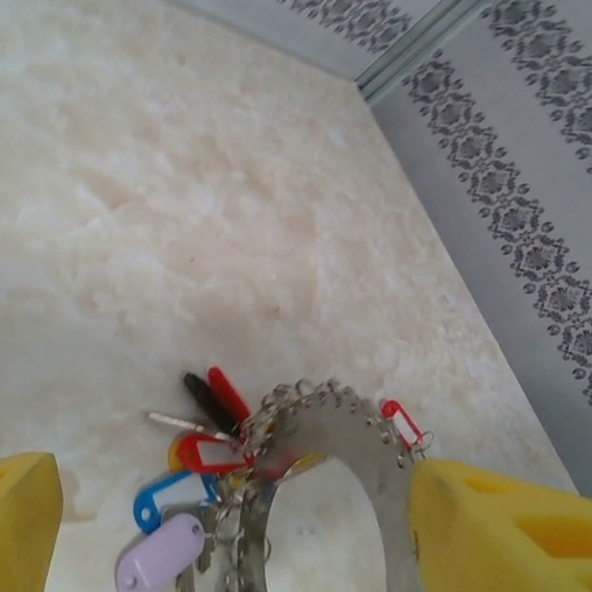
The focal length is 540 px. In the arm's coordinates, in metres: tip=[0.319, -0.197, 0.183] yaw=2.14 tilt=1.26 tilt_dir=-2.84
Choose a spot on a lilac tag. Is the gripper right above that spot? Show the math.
Lilac tag: pixel (150, 568)
Going straight down, the gripper lands: left of the picture
Offset right in the picture: about 0.079 m
Offset up in the picture: about 0.025 m
Picture right, in the arm's axes = (cos(yaw), sin(yaw)) = (cos(2.14), sin(2.14)) = (-0.539, 0.842)
Picture up, in the arm's axes = (-sin(yaw), cos(yaw)) = (-0.842, -0.539)
Move = offset right * picture right + offset up * picture up = 0.079 * (-0.539, 0.842) + 0.025 * (-0.842, -0.539) = (-0.064, 0.053) m
New position = tip + move = (0.319, -0.197) + (-0.064, 0.053) = (0.255, -0.144) m
Length of the move = sqrt((-0.064)^2 + 0.053^2) = 0.083 m
Lined up (within 0.02 m)? 0.083 >= 0.02, so no
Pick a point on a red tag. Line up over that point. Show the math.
Red tag: pixel (202, 453)
Going straight down, the gripper lands: left of the picture
Offset right in the picture: about 0.102 m
Offset up in the picture: about 0.085 m
Picture right, in the arm's axes = (cos(yaw), sin(yaw)) = (cos(2.14), sin(2.14)) = (-0.539, 0.842)
Picture up, in the arm's axes = (-sin(yaw), cos(yaw)) = (-0.842, -0.539)
Move = offset right * picture right + offset up * picture up = 0.102 * (-0.539, 0.842) + 0.085 * (-0.842, -0.539) = (-0.127, 0.040) m
New position = tip + move = (0.319, -0.197) + (-0.127, 0.040) = (0.192, -0.157) m
Length of the move = sqrt((-0.127)^2 + 0.040^2) = 0.133 m
Lined up before the move (within 0.02 m)? 0.133 >= 0.02, so no
